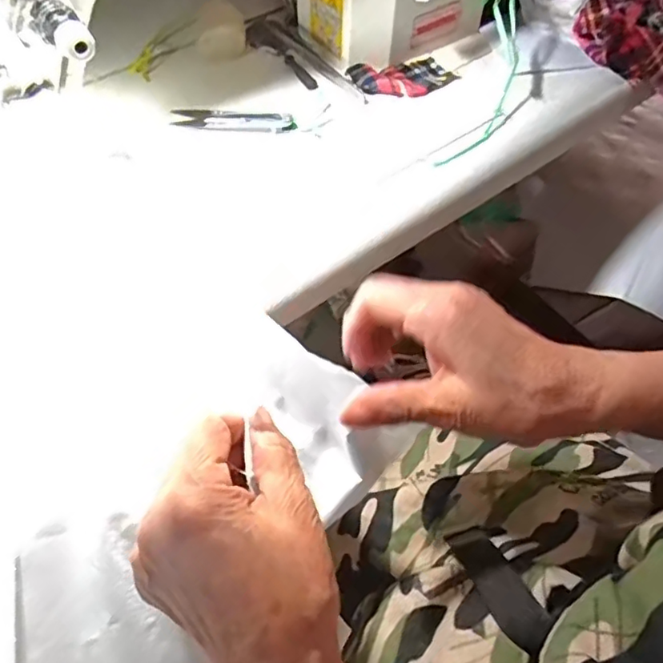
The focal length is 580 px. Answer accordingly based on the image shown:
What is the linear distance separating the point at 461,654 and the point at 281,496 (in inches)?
5.37

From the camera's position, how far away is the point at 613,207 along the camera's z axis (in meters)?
0.656

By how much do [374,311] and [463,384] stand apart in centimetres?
5.8

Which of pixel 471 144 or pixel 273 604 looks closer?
pixel 273 604

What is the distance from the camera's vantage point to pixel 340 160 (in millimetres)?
452

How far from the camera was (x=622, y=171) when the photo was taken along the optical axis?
26.01 inches

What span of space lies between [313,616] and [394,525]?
0.718ft

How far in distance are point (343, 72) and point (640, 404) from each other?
0.356 m

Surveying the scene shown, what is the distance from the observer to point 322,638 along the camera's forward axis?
8.55 inches

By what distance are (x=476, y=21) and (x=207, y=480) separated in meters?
0.490

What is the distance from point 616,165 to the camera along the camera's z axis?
2.182 ft

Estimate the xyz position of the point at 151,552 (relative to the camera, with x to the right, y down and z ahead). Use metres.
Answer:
(-0.069, 0.085, 0.222)

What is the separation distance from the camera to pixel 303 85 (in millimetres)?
484

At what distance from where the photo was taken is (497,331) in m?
0.281

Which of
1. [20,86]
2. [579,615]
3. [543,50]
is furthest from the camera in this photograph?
[543,50]

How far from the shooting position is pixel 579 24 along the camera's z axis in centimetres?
49.8

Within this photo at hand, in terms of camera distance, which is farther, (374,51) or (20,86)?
(374,51)

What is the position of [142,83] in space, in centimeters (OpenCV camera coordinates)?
(-15.9, -20.7, 48.2)

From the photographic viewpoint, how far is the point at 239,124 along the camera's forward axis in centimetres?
45.1

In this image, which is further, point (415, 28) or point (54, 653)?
point (415, 28)

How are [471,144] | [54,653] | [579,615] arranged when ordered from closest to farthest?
[579,615] → [54,653] → [471,144]

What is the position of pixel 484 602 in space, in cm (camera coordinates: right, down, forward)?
(8.0, 14.2, 30.2)
